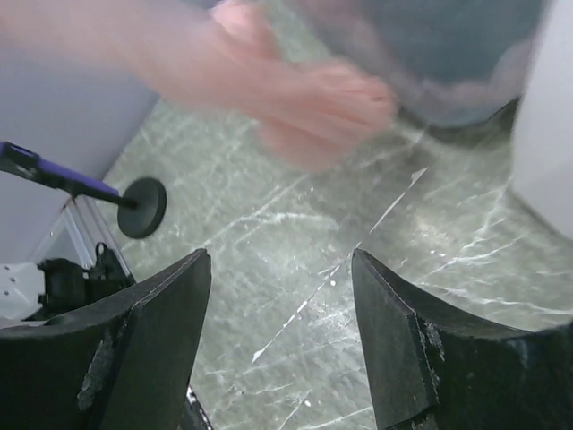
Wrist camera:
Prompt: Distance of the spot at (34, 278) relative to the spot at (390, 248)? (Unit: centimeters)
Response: 47.0 cm

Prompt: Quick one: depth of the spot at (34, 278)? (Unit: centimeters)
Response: 47.1 cm

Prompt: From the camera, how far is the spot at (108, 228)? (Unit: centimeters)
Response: 67.6 cm

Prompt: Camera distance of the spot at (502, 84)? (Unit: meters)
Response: 0.314 m

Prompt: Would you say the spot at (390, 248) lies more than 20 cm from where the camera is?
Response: yes

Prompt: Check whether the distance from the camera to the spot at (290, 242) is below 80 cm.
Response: yes

